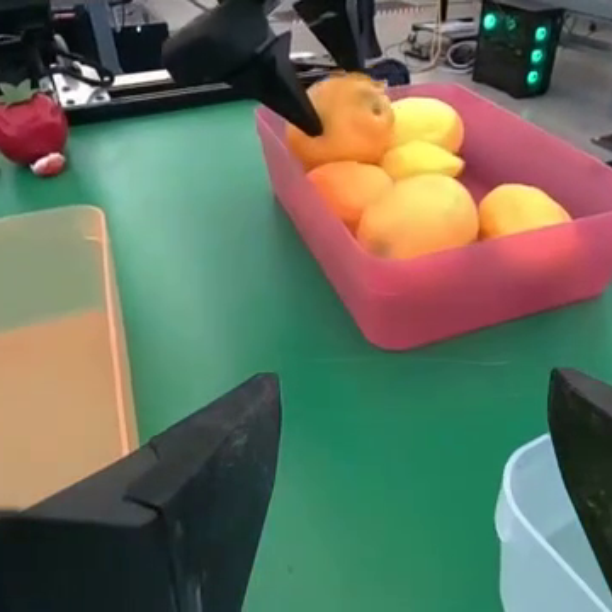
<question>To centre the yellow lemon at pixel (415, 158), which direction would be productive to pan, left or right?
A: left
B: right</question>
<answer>B</answer>
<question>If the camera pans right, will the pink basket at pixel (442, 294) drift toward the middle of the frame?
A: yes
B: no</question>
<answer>A</answer>
